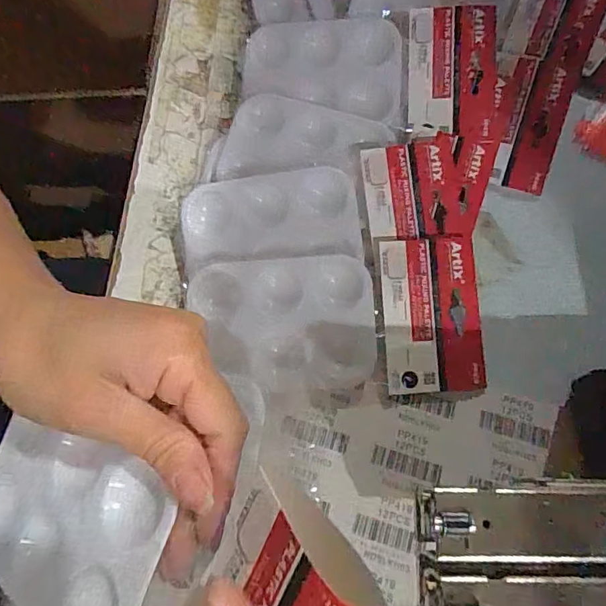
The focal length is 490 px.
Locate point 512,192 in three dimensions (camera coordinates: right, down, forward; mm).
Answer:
(162, -85, 353)

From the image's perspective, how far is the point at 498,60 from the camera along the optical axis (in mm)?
337

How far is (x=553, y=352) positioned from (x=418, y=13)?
0.267m

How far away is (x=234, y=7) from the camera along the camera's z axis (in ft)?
1.469

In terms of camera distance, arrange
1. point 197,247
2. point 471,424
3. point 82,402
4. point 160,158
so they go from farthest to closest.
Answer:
1. point 160,158
2. point 197,247
3. point 471,424
4. point 82,402

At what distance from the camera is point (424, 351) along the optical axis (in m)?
0.314

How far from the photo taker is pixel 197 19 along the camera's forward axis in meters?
0.448

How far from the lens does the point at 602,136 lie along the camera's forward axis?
0.361 meters

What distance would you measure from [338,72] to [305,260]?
5.98 inches

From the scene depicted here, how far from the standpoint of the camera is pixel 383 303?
31.9 cm

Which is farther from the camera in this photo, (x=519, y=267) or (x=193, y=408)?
(x=519, y=267)

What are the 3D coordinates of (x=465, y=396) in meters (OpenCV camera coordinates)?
(0.107, 0.059, 0.313)

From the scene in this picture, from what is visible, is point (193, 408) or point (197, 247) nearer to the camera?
point (193, 408)

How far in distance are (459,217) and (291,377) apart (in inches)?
6.31

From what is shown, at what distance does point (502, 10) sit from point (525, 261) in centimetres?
18.7

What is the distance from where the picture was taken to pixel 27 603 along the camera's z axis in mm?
226

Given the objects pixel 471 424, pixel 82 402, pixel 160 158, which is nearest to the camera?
pixel 82 402

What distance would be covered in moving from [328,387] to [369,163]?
156 mm

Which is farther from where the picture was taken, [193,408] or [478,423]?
[478,423]

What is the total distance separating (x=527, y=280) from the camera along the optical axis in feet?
1.098

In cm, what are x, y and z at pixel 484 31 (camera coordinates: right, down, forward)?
(13.6, -20.2, 33.2)

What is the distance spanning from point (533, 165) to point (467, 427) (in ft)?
0.668

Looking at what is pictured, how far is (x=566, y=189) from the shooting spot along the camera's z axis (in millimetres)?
351
